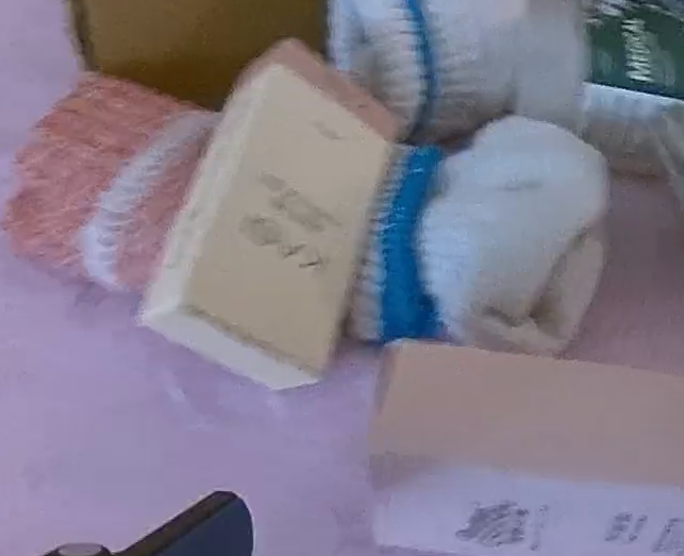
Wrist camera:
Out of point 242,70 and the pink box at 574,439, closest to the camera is the pink box at 574,439.
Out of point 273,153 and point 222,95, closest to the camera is point 273,153.
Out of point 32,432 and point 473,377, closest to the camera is point 473,377.
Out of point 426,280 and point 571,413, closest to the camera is point 571,413.
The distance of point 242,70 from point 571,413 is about 17.9cm.
